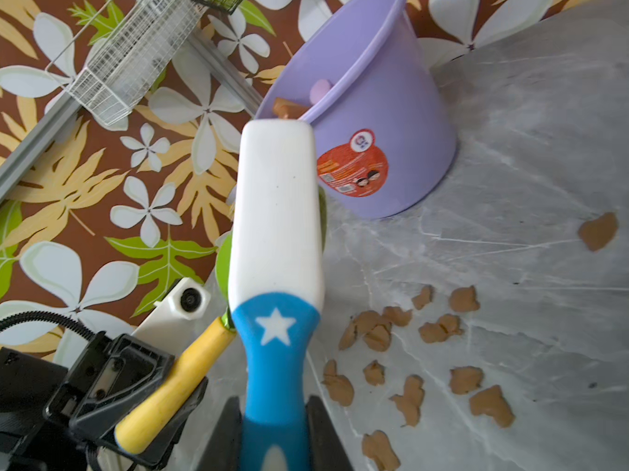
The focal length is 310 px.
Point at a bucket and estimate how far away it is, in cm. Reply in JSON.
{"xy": [383, 129], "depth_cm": 30.5}
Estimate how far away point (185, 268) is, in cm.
73.6
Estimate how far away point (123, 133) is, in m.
0.659
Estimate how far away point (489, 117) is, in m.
0.364
